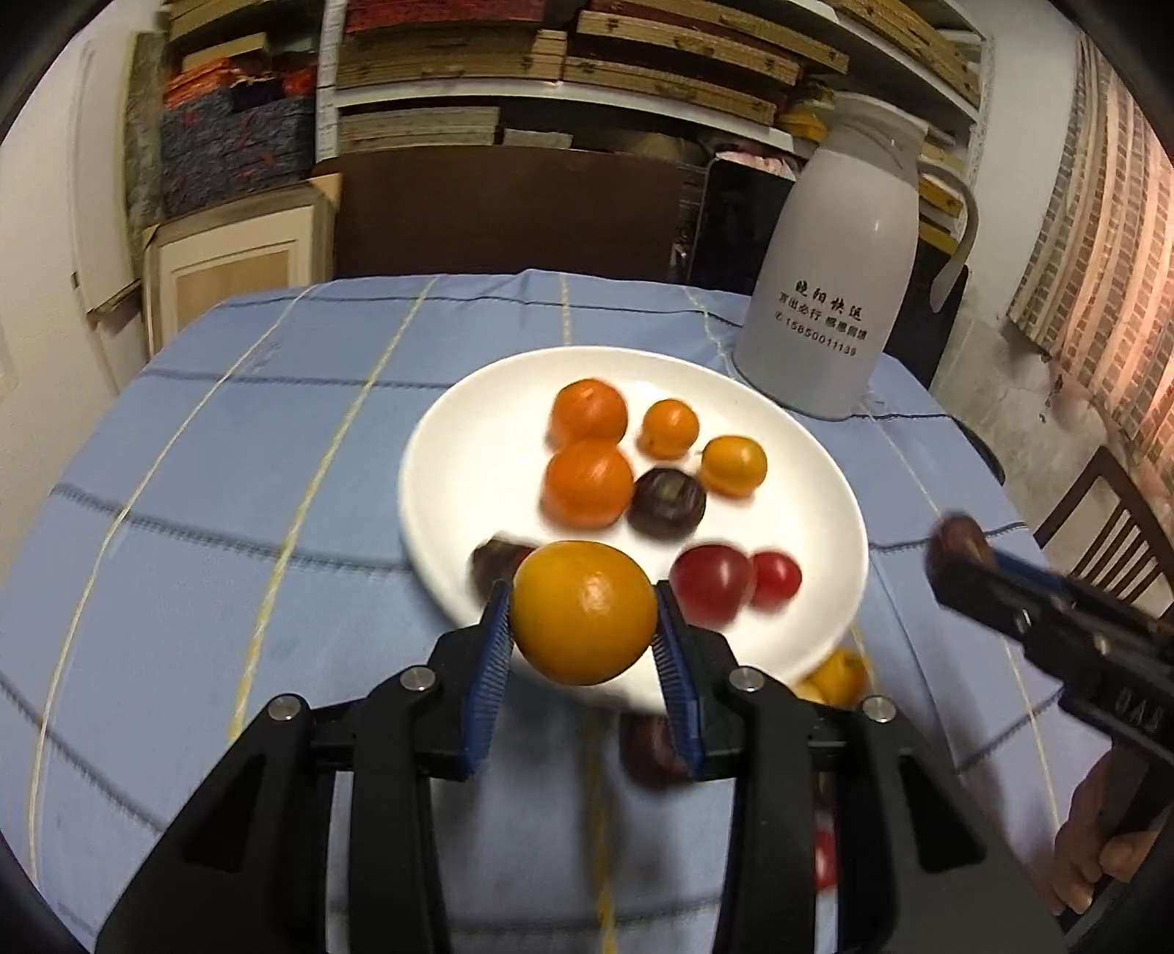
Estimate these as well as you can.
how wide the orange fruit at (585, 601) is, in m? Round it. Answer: 0.04 meters.
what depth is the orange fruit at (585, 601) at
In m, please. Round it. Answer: 0.10 meters.
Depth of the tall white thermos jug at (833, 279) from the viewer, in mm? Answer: 295 millimeters.
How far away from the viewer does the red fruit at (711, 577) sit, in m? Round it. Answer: 0.18 meters.
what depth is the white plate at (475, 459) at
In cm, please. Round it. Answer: 25 centimeters.
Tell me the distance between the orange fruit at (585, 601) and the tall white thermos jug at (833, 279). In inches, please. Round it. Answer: 13 inches.
